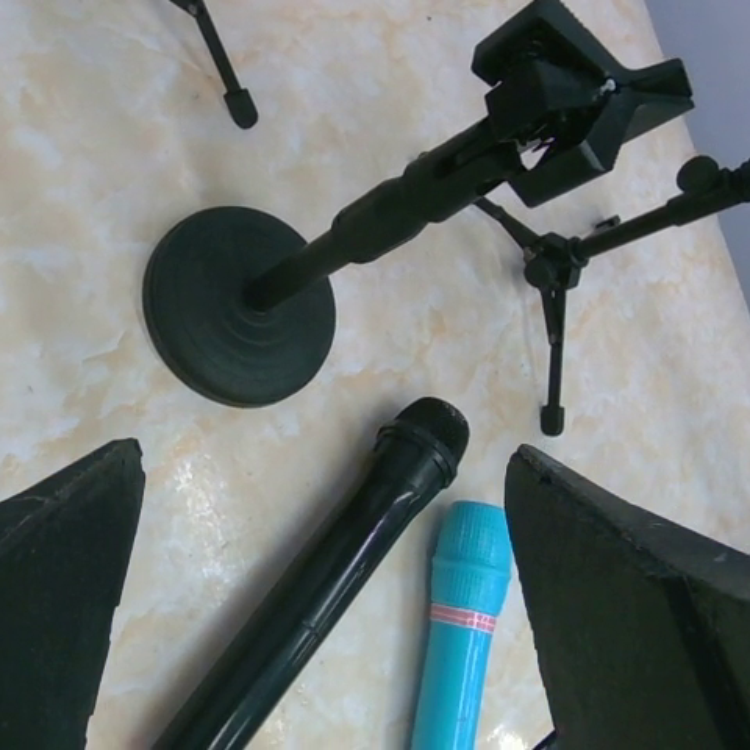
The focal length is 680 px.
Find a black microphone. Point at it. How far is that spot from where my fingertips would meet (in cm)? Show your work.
Where the fingertips would meet: at (317, 463), depth ≈ 14.9 cm
Black microphone: at (230, 703), depth ≈ 29.9 cm
Ahead = object depth - fingertip depth = 29.9 - 14.9 = 15.0 cm
Right of the fingertips ≈ -3.9 cm
Down from the fingertips ≈ 12.7 cm
Total distance = √(ahead² + right² + down²) = √(15.0² + (-3.9)² + 12.7²) = 20.0 cm
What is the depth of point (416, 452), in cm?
36.7
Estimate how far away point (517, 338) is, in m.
0.489
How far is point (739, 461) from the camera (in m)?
0.622
